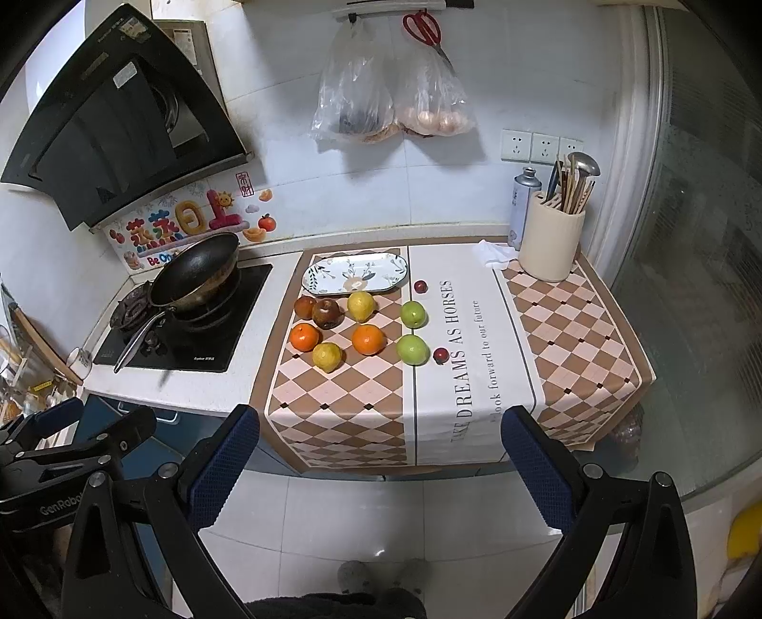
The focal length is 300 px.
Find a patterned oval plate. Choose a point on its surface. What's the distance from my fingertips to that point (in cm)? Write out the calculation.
Where the fingertips would meet: pixel (381, 404), depth ≈ 12.9 cm
Patterned oval plate: pixel (366, 272), depth ≈ 76.9 cm
Ahead = object depth - fingertip depth = 76.9 - 12.9 = 64.0 cm
Right of the fingertips ≈ -3.5 cm
Down from the fingertips ≈ -17.1 cm
Distance = √(ahead² + right² + down²) = √(64.0² + (-3.5)² + (-17.1)²) = 66.3 cm
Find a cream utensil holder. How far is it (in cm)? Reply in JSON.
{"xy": [551, 233], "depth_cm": 58.5}
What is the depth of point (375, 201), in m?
0.789
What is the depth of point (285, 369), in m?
0.591
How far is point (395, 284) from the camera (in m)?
0.698
